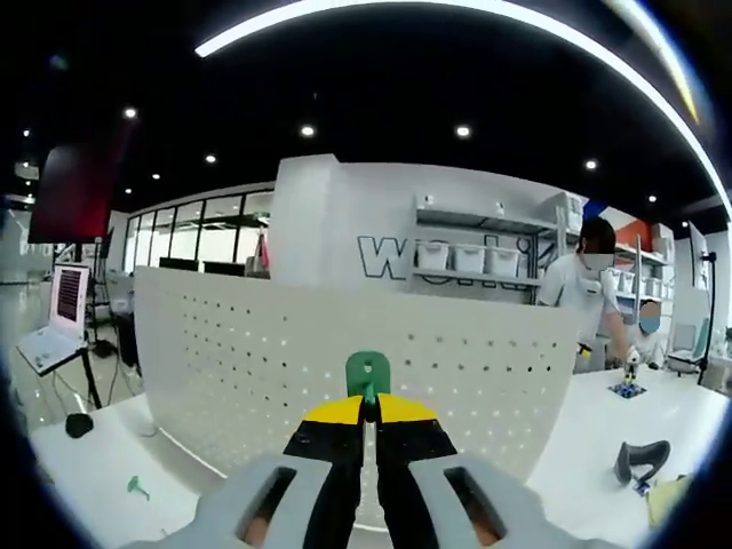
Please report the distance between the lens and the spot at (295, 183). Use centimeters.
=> 259.2 centimeters
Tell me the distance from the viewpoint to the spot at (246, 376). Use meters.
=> 0.252 meters
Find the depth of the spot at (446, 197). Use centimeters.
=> 257.7 centimeters
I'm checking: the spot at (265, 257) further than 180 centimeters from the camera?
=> yes
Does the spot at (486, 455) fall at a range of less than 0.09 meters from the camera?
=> no
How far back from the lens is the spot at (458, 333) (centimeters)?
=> 21.1 centimeters
